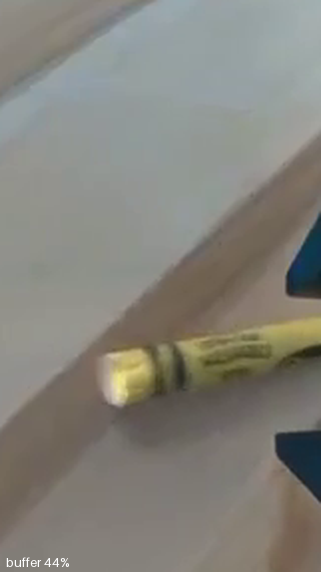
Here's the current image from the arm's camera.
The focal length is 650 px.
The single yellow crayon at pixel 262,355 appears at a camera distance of 11.8 cm.
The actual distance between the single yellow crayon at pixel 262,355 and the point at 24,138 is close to 5.3 cm.
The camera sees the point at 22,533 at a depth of 9.6 cm.
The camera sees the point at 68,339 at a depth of 10.3 cm.
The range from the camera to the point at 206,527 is 11.3 cm.
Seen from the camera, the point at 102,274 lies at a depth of 10.8 cm.
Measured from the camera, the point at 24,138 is 10.4 cm away.
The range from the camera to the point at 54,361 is 10.2 cm.
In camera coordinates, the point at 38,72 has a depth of 10.6 cm.
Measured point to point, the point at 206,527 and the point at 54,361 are 4.2 cm apart.
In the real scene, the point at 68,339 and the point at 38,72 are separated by 4.0 cm, point to point.
